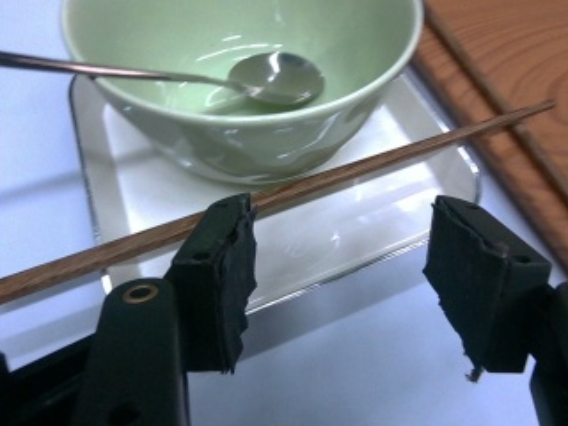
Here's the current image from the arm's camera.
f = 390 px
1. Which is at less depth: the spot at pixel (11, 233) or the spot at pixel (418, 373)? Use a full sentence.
Of the spot at pixel (11, 233) and the spot at pixel (418, 373), nearest the camera position is the spot at pixel (418, 373).
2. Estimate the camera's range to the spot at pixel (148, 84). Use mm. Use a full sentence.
Along the camera's viewing axis, the spot at pixel (148, 84) is 164 millimetres out.
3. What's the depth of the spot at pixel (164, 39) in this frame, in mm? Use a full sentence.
The spot at pixel (164, 39) has a depth from the camera of 172 millimetres.
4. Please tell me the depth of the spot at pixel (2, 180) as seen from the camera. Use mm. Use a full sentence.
Along the camera's viewing axis, the spot at pixel (2, 180) is 175 millimetres out.
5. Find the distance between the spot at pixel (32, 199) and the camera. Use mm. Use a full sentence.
The picture puts the spot at pixel (32, 199) at a depth of 170 millimetres.
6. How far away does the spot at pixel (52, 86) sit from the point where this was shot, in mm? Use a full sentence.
The spot at pixel (52, 86) appears at a camera distance of 203 millimetres.
